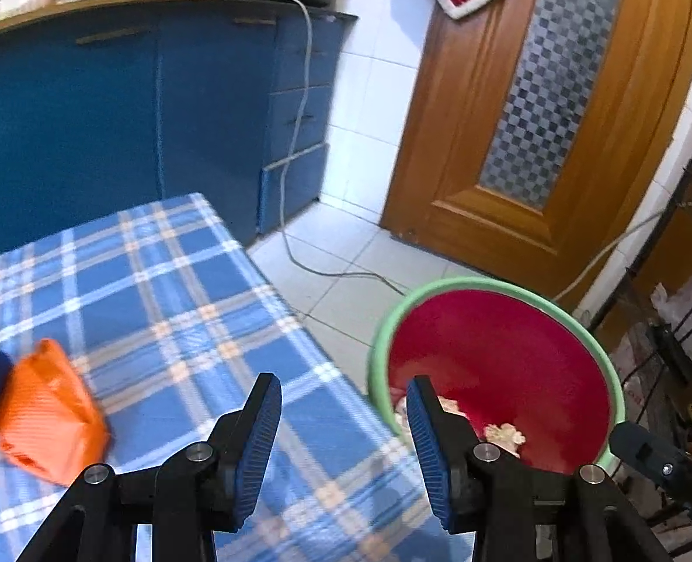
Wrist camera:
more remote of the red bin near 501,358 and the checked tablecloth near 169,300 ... the red bin
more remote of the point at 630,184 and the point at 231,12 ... the point at 630,184
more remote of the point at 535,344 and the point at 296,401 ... the point at 535,344
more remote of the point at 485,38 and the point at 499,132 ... the point at 499,132
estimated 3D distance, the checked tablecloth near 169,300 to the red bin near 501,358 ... 0.378 metres
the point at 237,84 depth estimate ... 0.762 metres
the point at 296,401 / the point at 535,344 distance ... 0.300 metres
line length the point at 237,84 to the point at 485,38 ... 0.723 metres
